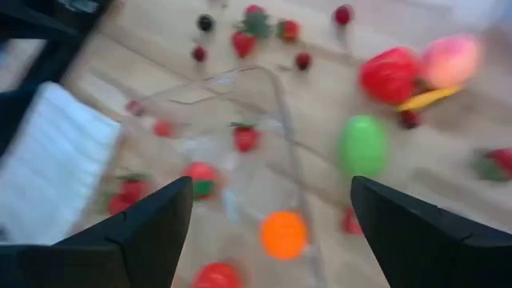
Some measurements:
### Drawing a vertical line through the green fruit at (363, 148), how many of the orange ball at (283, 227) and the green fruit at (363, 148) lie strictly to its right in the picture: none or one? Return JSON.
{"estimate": "none"}

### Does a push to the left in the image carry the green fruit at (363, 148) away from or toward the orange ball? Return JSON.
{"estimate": "toward"}

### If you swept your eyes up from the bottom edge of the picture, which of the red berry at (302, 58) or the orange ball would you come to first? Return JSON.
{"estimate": "the orange ball"}

